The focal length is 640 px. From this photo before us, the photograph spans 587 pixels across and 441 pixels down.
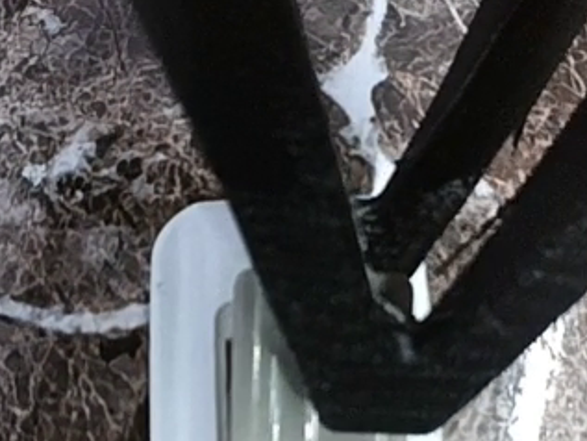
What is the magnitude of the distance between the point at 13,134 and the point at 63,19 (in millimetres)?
37

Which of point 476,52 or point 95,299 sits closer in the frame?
point 476,52

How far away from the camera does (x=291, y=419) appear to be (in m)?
0.080

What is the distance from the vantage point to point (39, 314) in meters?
0.122

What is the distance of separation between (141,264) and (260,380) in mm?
54

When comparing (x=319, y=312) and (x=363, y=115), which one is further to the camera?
(x=363, y=115)

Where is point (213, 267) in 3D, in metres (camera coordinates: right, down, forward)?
(-0.013, 0.008, 0.106)

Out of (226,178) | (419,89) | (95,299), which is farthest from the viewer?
(419,89)

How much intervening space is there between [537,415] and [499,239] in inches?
2.72

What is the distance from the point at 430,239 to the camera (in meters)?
0.094

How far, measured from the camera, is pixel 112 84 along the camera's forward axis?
0.481 ft

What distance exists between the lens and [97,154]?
138mm

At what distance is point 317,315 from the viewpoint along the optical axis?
62 millimetres

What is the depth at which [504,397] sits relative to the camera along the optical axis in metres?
0.115

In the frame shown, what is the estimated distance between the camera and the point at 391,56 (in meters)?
0.150

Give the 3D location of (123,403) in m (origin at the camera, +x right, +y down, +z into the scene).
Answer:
(-0.033, 0.034, 0.114)

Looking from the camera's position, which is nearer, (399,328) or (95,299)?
(399,328)

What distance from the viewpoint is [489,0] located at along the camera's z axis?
8.6 centimetres

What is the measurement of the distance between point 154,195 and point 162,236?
0.018 meters

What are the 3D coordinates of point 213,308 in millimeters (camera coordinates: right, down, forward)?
(-13, 14, 101)

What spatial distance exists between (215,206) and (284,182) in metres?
0.067

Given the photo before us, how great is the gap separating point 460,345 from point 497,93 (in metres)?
0.038

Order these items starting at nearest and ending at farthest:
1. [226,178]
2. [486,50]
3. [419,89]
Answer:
[226,178] → [486,50] → [419,89]
